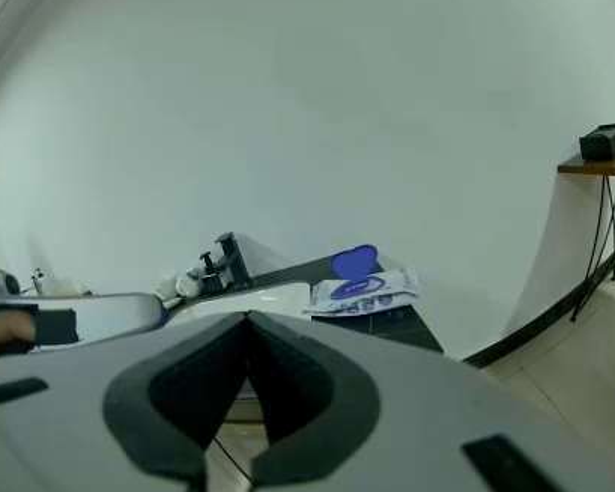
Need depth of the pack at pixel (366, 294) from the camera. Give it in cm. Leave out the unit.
40.5
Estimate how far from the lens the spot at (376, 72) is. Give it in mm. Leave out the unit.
554
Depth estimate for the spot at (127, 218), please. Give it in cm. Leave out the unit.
66.9
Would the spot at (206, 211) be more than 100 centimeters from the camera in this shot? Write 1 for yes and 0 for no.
0
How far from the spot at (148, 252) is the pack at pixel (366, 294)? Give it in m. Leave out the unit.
0.750
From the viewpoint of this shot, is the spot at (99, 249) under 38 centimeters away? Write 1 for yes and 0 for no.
0
